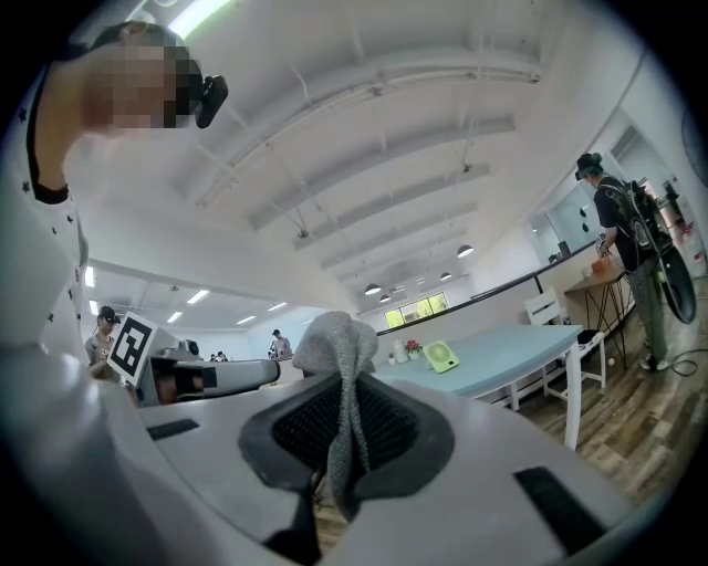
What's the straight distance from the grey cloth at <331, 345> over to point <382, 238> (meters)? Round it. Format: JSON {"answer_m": 5.2}
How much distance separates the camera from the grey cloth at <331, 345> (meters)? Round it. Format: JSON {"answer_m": 0.1}
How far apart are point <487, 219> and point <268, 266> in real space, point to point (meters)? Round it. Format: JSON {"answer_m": 6.4}
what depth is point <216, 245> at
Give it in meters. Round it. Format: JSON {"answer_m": 2.2}
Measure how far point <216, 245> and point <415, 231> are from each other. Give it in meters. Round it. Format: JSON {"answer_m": 4.9}
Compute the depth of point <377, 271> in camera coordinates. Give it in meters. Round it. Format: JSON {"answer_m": 6.7}
